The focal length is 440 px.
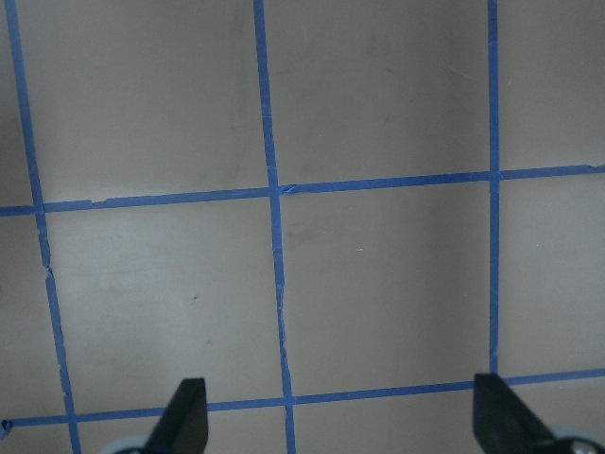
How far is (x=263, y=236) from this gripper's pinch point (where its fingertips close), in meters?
0.317

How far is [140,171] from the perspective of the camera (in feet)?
1.482

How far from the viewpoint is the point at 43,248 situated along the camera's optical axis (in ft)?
1.503

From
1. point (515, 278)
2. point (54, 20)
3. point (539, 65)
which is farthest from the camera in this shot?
point (515, 278)

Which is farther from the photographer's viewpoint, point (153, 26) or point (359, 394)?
point (359, 394)

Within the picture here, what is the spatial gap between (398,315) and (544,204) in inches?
7.83

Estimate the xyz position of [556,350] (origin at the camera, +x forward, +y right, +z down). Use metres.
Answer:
(0.504, 0.291, 0.141)

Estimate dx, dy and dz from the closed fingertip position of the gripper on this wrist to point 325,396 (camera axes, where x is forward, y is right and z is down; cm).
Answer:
(34.0, 1.3, 13.4)

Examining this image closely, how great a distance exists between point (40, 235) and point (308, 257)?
0.282m

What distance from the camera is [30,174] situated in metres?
0.446

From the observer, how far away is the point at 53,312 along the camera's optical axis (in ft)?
1.539

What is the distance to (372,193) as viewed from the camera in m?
0.467

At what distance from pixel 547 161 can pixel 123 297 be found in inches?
18.82

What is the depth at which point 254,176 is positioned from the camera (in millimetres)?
458

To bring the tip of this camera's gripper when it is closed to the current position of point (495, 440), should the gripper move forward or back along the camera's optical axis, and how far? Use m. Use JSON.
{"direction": "back", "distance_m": 0.032}

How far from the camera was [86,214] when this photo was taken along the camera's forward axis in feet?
1.494

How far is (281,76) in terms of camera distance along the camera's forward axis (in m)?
0.444

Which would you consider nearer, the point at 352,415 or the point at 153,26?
the point at 153,26

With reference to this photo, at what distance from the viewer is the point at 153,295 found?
47.2cm

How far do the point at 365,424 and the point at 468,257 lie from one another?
0.225m

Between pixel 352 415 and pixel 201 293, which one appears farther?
pixel 352 415

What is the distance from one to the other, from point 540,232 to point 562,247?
0.032 metres

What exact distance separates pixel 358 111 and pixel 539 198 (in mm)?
219

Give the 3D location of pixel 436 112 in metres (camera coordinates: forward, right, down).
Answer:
(0.456, 0.138, -0.121)

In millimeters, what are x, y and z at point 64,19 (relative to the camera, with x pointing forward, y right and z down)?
(426, -233, -204)

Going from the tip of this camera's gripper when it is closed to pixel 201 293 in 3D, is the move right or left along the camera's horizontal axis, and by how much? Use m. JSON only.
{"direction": "left", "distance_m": 0.122}

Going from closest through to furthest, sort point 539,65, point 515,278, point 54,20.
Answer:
point 54,20 → point 539,65 → point 515,278
